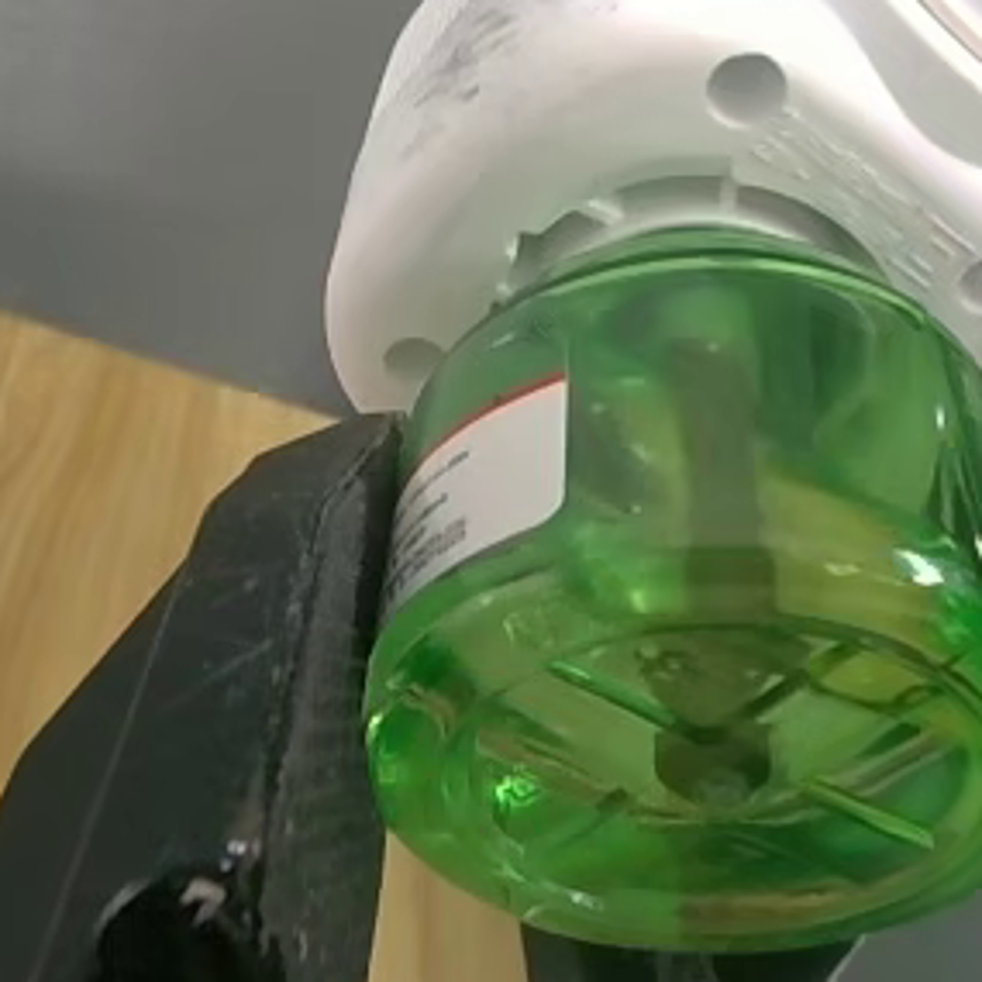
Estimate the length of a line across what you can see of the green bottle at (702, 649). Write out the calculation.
True size ≈ 4.6 cm
Edges: (593, 254), (785, 944)
Apparent size = √((785 − 593)² + (944 − 254)²) = 716 px
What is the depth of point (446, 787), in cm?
8.0
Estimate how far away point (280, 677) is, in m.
0.066
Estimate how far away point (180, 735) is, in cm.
6.3
